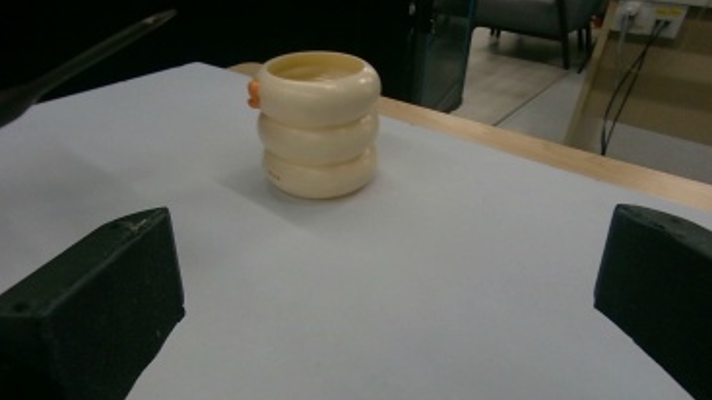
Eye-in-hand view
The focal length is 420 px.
**For my lab report, what is the width of the cup?**
4 inches

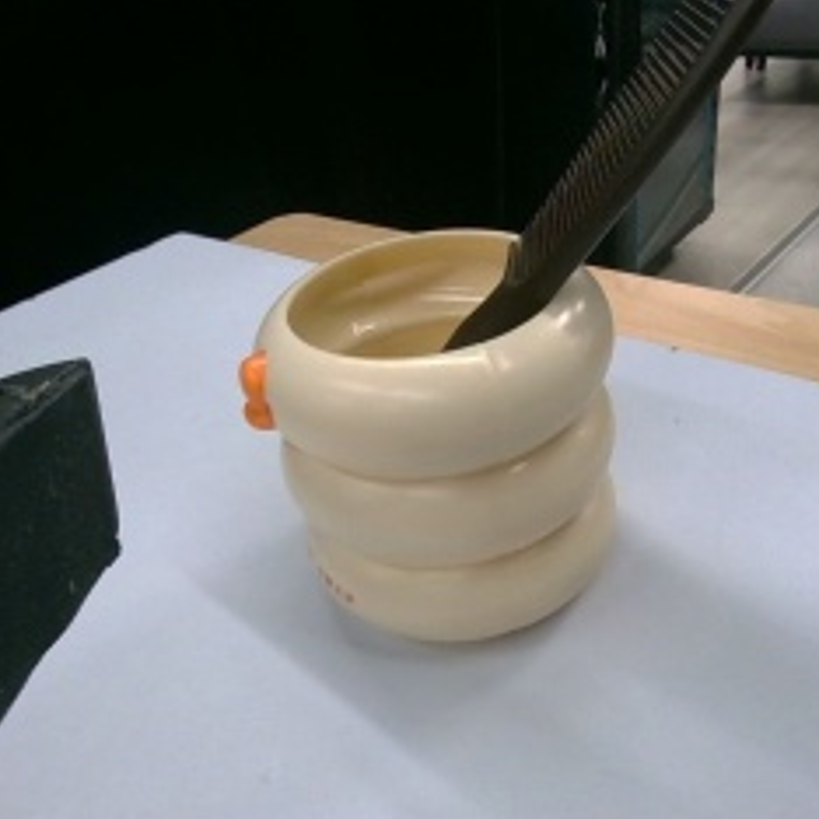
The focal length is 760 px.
**For my lab report, what is the width of the holder?**
4 inches

